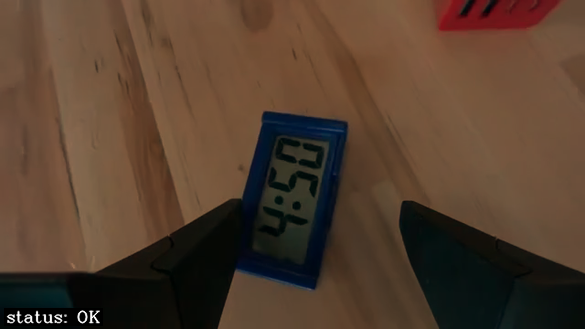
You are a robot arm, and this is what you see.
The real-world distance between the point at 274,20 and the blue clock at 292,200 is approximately 3.8 inches.
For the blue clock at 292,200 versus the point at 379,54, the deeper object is the point at 379,54.
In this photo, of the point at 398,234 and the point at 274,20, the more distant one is the point at 274,20.
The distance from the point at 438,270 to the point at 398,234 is 1.5 inches.
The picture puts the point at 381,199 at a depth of 4.9 inches.
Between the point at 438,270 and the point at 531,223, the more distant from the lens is the point at 531,223.
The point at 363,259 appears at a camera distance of 4.6 inches.
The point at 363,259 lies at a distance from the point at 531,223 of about 2.7 inches.
